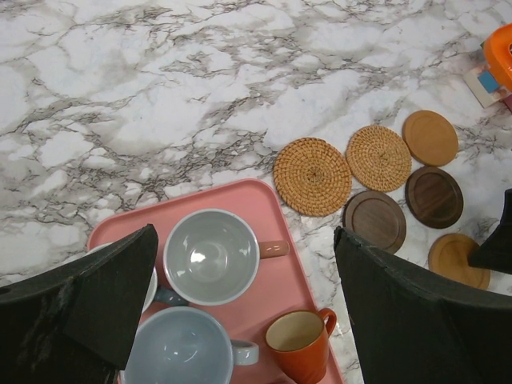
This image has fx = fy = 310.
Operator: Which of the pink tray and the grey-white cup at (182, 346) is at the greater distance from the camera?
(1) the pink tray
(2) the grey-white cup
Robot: (1) the pink tray
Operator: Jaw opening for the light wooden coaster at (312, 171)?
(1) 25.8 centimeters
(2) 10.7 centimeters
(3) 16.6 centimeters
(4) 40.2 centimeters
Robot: (2) 10.7 centimeters
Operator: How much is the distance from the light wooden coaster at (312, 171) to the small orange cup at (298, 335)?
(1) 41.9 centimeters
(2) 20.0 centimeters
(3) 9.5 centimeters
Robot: (2) 20.0 centimeters
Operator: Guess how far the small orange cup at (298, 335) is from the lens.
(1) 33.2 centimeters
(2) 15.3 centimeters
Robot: (1) 33.2 centimeters
